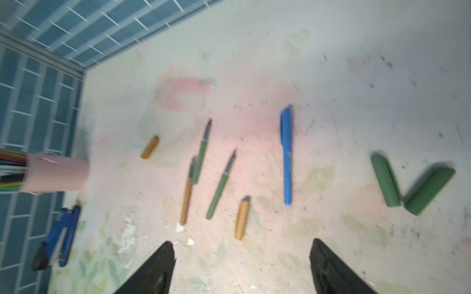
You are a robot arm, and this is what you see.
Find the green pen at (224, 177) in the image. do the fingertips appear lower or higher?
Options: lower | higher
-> lower
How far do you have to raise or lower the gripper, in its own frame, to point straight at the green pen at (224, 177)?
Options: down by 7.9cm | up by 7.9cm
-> down by 7.9cm
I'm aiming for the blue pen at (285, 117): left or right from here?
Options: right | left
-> right
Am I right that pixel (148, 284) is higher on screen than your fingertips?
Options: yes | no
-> no
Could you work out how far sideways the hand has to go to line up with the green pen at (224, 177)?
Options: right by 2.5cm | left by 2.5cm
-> left by 2.5cm
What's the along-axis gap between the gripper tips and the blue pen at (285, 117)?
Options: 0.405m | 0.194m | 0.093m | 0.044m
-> 0.194m
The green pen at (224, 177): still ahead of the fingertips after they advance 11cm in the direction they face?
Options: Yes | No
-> Yes
